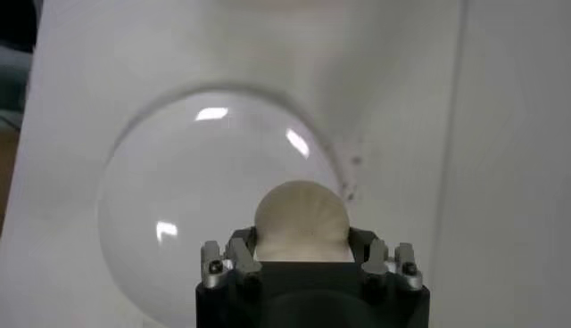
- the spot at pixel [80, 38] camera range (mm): 376
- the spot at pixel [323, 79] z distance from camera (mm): 432
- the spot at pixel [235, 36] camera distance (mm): 409
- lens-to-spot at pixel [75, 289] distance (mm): 371
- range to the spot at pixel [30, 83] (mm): 365
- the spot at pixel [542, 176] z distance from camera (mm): 495
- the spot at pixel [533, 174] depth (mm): 492
